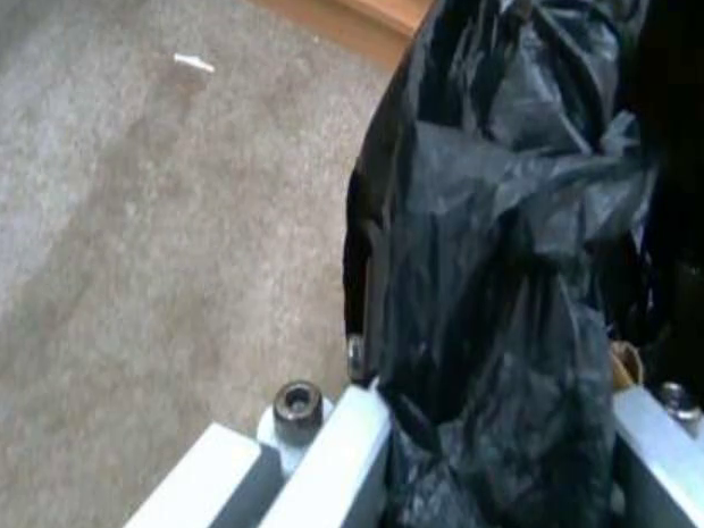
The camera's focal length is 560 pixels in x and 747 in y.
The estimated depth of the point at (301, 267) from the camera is 23.7 in.
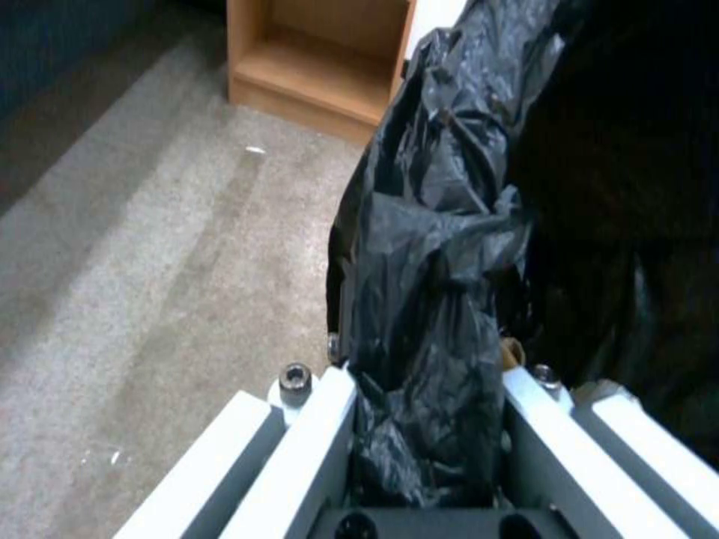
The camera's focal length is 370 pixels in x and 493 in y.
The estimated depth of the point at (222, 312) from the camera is 23.1 in.
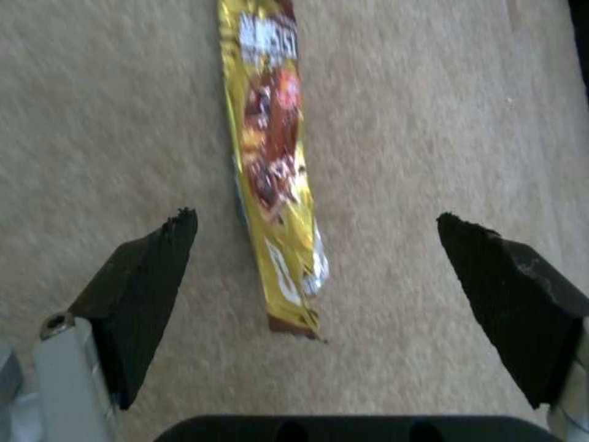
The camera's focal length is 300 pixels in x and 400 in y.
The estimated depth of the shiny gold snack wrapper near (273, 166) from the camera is 8.1 in.
